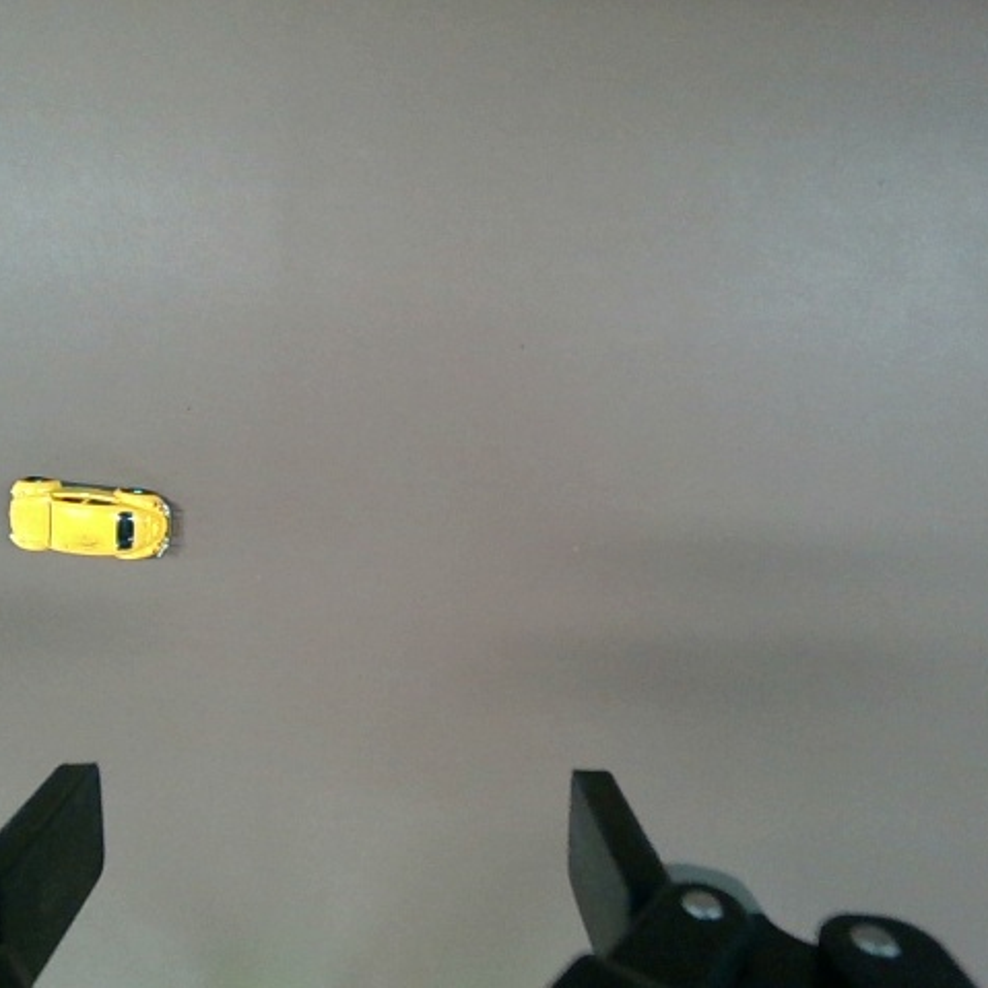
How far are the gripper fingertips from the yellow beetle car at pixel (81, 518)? That's about 401 mm.
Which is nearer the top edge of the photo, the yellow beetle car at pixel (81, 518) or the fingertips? The yellow beetle car at pixel (81, 518) is nearer the top of the photo than the fingertips.
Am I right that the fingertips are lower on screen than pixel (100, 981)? No.
